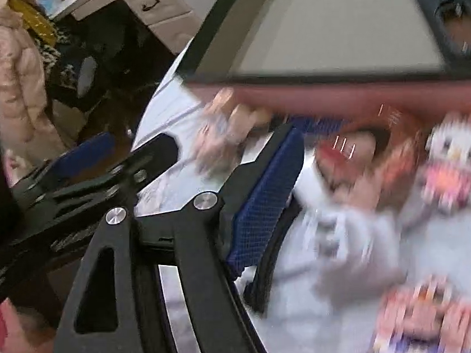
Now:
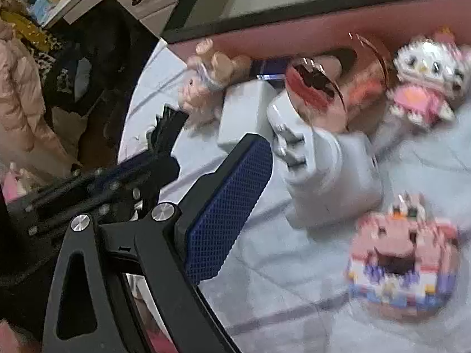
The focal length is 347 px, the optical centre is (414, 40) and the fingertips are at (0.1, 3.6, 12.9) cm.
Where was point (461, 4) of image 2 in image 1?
out of view
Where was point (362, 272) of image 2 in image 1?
[387, 345]
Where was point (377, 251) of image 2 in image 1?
[403, 328]
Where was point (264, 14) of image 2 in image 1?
[290, 77]
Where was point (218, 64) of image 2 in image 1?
[238, 117]
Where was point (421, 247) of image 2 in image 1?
[446, 329]
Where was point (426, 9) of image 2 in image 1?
[462, 90]
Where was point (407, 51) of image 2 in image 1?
[442, 132]
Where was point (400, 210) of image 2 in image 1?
[427, 292]
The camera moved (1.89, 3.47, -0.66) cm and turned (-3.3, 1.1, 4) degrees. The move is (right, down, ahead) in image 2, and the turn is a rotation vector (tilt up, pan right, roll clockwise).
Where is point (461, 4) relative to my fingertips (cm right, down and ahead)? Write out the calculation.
In image 1: out of view, so can't triangulate
Depth by eye ≈ 19.5 cm
Right of the camera = (x - centre x) * depth / focal length = (461 - 414) * 19.5 / 347 = 2.6 cm
Down from the camera = (y - centre y) * depth / focal length = (4 - 40) * 19.5 / 347 = -2.0 cm
From the fingertips = (right, down, depth) - fingertips = (2.6, -2.0, 19.5) - (0.1, 3.6, 12.9) = (2.5, -5.6, 6.6) cm
Between the fingers? no
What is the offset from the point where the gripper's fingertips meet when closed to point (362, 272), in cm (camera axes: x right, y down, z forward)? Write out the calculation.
In image 1: (387, 345)
Lens distortion: too large to triangulate
Depth by eye ≈ 13.6 cm
Right of the camera ≈ -2.4 cm
Down from the camera ≈ 10.9 cm
From the fingertips = (right, down, depth) - fingertips = (-2.4, 10.9, 13.6) - (0.1, 3.6, 12.9) = (-2.5, 7.3, 0.7) cm
Between the fingers? no
